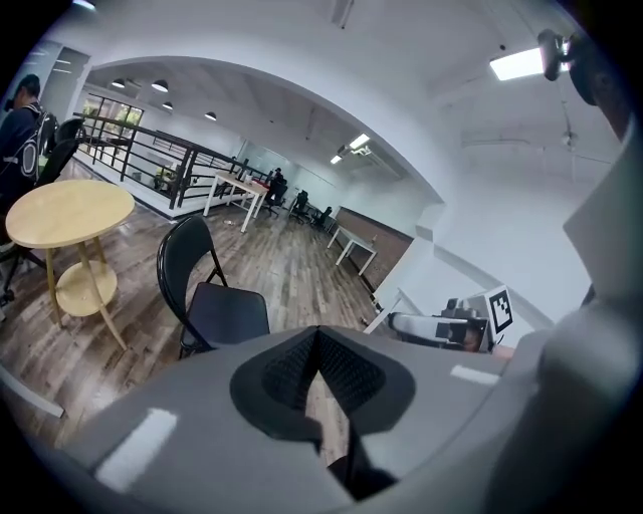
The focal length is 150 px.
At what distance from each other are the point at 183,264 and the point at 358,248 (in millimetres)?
4232

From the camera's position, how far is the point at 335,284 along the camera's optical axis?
8.363 feet

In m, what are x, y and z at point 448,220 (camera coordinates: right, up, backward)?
(2.112, 0.519, -1.937)

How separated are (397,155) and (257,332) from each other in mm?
2399

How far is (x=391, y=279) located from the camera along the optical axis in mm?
2550

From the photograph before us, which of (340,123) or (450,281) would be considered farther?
(340,123)

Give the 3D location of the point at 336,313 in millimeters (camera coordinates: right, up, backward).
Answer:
(249, -771, -1820)

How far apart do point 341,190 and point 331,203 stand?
28.69 inches

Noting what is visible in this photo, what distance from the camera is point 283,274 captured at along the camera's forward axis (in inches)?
78.75

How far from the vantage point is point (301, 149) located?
17.645ft

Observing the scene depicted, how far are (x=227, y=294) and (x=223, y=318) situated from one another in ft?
0.54

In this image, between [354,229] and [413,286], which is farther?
[354,229]

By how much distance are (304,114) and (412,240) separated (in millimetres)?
5046

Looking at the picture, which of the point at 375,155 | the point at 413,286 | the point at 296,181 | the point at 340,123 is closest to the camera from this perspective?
the point at 413,286

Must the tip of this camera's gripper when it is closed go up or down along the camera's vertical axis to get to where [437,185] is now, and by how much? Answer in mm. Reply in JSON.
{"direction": "up", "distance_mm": 1083}

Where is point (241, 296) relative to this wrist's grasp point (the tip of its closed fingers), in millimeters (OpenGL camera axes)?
(-430, -196, -678)

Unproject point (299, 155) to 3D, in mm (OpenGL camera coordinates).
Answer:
(-655, 3935, -5448)

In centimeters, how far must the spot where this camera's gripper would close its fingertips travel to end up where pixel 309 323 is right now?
148.8

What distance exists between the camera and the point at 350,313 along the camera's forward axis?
77.63 inches

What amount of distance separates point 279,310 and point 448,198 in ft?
9.66

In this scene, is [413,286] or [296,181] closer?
[413,286]

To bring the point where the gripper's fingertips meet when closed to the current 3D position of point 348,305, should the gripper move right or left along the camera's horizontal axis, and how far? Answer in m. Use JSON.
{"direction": "right", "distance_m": 0.461}

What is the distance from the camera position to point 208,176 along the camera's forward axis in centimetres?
210.2

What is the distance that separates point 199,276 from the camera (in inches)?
45.94

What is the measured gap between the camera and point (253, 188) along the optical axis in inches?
89.72

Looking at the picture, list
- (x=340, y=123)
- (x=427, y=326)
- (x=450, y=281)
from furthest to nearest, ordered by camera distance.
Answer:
(x=340, y=123) → (x=450, y=281) → (x=427, y=326)

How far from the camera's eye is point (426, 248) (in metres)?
2.16
